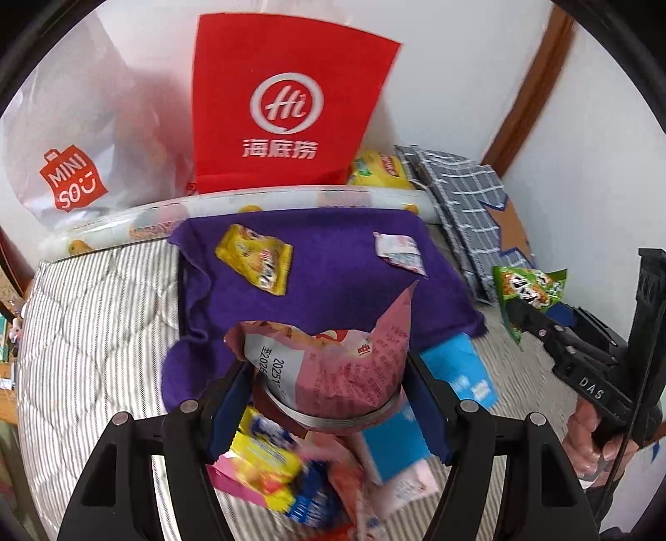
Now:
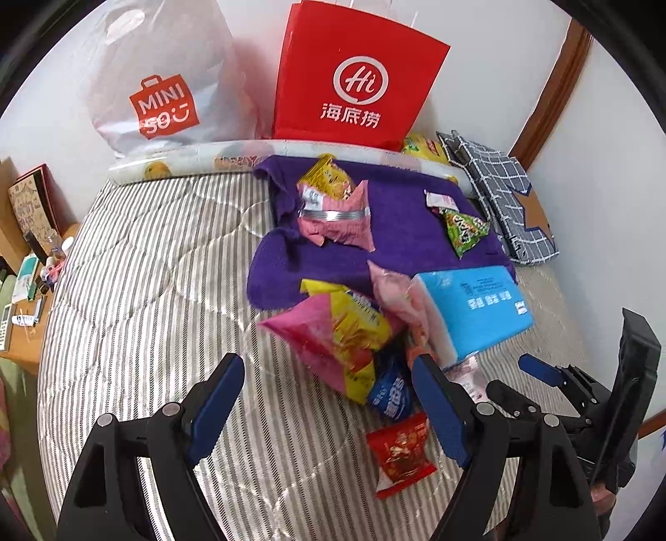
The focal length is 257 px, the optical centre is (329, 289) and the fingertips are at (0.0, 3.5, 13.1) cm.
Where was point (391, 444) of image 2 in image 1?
out of view
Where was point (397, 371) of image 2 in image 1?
[317, 486]
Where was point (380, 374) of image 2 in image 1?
[300, 491]
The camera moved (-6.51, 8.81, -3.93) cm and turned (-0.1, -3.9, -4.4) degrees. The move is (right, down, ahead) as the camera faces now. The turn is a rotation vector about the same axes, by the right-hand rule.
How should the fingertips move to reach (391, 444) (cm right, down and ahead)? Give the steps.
In image 1: out of view, so can't triangulate
Estimated depth ≈ 16.0 cm
Right of the camera ≈ 4.6 cm
Down from the camera ≈ 11.4 cm
From the fingertips = (right, down, depth) - fingertips = (4.6, 11.4, 16.0) - (0.0, 3.5, 13.1) = (4.6, 7.9, 2.9) cm
Between the fingers? no
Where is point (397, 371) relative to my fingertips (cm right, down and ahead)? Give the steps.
In image 1: (317, 486)
Lens distortion: too large to triangulate
Estimated depth ≈ 19.9 cm
Right of the camera ≈ 5.6 cm
Down from the camera ≈ 6.8 cm
From the fingertips = (right, down, depth) - fingertips = (5.6, 6.8, 19.9) - (0.0, 3.5, 13.1) = (5.6, 3.3, 6.8) cm
Between the fingers? no
